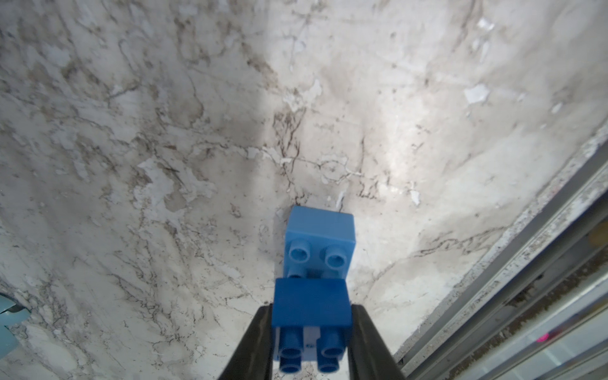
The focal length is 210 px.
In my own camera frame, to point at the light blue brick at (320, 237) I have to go up.
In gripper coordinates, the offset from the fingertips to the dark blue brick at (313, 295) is 0.002 m right, 0.015 m up and 0.003 m back.
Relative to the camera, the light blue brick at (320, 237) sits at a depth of 0.092 m.
